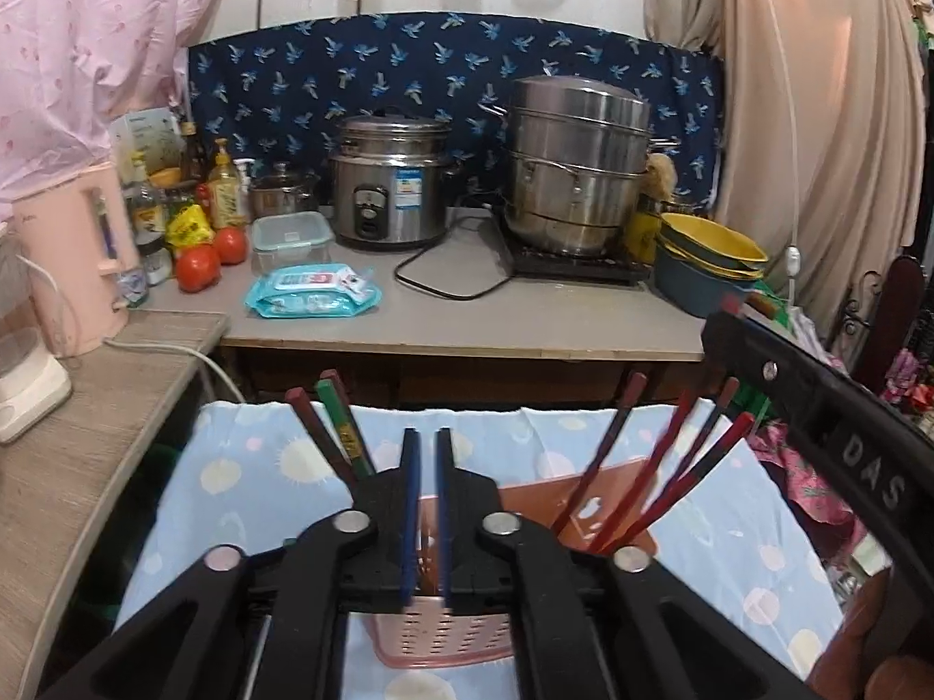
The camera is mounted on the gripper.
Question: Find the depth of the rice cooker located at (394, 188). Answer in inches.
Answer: 29.5 in

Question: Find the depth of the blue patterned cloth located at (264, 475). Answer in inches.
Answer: 14.8 in

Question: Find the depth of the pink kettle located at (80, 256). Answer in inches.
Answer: 16.2 in

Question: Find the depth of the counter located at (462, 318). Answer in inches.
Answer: 24.6 in

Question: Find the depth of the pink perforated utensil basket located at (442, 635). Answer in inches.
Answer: 7.9 in

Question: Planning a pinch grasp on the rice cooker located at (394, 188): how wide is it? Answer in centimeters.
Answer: 21.9 cm

